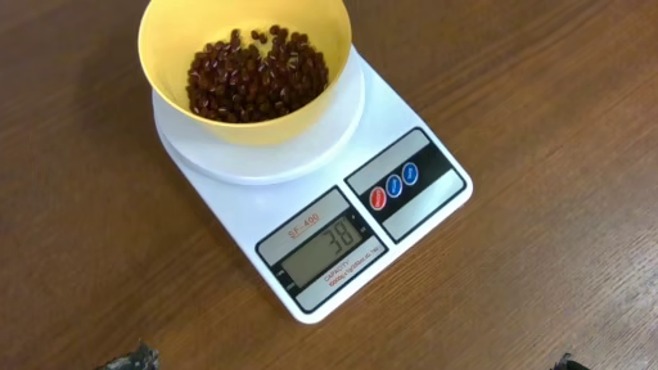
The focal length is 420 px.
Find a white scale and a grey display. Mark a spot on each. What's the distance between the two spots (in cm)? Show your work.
White scale: at (325, 201), depth ≈ 27.6 cm
Grey display: at (337, 239), depth ≈ 27.2 cm
Offset in the image plane ≈ 2.6 cm
Depth offset = 27.6 - 27.2 = 0.4 cm
Total distance = sqrt(offset in the image plane^2 + depth offset^2) = sqrt(2.6^2 + 0.4^2) = 2.6 cm
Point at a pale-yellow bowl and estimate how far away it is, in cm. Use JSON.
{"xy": [183, 23], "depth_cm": 25.7}
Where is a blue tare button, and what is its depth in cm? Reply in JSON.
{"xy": [408, 171], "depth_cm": 28.7}
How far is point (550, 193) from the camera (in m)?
0.309
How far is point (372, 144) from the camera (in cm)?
28.8
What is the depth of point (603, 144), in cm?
32.3
